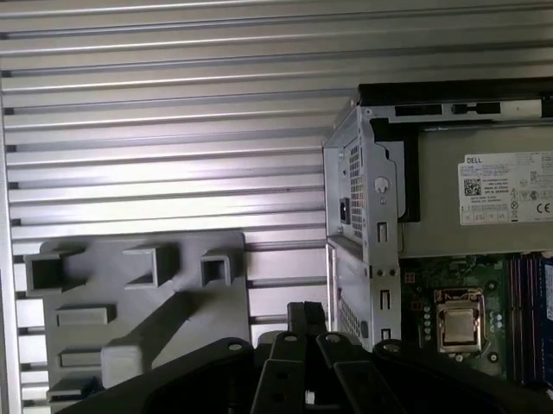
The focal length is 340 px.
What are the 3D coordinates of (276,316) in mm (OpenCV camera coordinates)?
(0, 114, 365)

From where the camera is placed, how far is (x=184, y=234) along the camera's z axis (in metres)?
0.361

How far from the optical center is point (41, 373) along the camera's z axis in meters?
0.369

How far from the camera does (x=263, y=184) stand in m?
0.361

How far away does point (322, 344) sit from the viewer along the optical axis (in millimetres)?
116

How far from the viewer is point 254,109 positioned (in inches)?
14.13

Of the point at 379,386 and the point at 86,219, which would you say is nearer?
the point at 379,386

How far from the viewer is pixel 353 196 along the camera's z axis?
0.938 ft

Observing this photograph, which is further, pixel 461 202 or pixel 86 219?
pixel 86 219

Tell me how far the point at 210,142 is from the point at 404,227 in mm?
230

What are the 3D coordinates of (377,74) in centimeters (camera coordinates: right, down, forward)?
(10.5, -14.2, 35.5)

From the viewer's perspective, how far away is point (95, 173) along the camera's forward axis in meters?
0.364

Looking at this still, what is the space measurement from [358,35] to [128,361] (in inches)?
14.19

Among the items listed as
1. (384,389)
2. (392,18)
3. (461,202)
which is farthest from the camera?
(392,18)

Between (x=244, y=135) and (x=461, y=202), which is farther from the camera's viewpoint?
(x=244, y=135)

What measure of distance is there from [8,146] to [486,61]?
20.36 inches

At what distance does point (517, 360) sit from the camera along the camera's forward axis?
0.348 metres

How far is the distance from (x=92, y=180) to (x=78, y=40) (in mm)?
151

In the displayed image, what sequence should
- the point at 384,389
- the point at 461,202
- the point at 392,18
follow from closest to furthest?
the point at 384,389
the point at 461,202
the point at 392,18

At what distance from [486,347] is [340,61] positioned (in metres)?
0.333

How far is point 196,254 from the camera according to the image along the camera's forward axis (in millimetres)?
360

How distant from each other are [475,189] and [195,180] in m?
0.260

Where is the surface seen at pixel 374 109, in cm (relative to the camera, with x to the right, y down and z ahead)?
(5.5, -5.8, 19.3)
